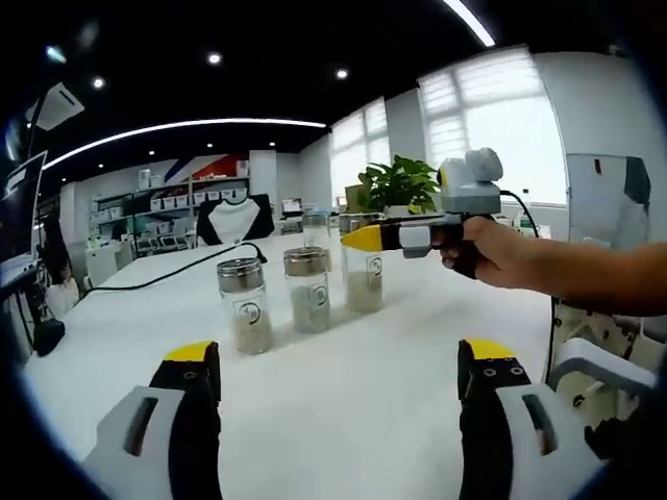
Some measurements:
The camera sees the potted plant at (401, 185) at a depth of 35.0 inches.
The estimated depth of the white table at (344, 406) from the camera is 4.8 inches.
Relative to the camera, the point at (373, 106) sits at a depth of 118.5 inches.
